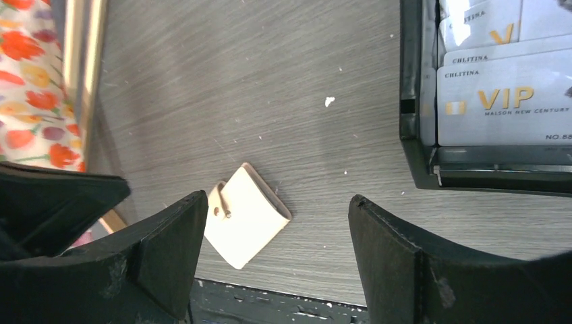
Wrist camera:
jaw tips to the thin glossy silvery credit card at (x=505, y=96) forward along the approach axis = 6.1 centimeters
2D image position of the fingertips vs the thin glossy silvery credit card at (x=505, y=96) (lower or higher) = lower
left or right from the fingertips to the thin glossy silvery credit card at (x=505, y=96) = right
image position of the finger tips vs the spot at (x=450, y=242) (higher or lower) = higher
